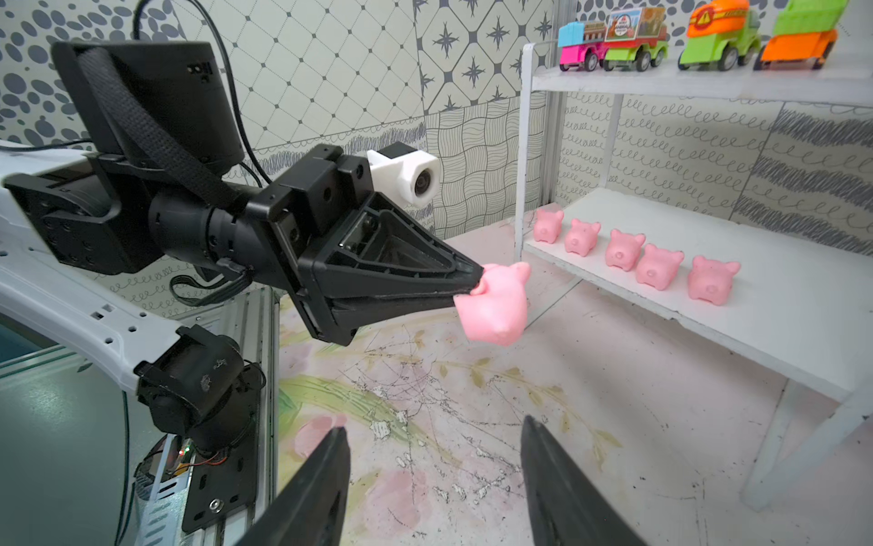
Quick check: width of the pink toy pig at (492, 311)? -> 36 millimetres.
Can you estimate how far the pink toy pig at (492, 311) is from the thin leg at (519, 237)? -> 263 millimetres.
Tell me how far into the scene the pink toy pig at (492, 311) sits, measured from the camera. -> 141 millimetres.
